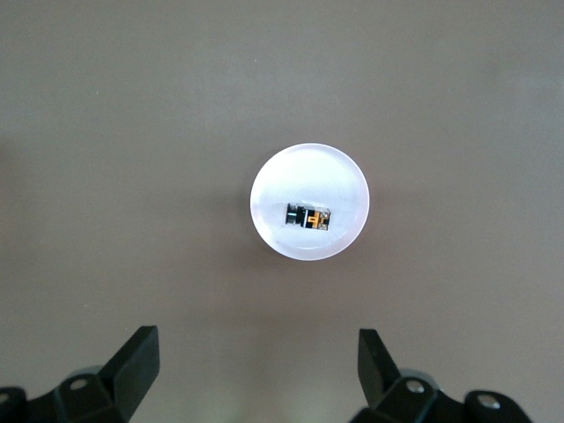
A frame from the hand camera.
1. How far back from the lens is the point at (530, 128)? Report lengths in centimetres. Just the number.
53.1
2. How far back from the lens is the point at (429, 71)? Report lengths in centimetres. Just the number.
51.0
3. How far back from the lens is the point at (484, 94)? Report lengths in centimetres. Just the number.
51.9
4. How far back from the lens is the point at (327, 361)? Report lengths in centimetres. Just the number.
61.2
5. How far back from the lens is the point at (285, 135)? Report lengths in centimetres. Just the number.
52.7
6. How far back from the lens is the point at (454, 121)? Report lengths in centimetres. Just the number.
52.6
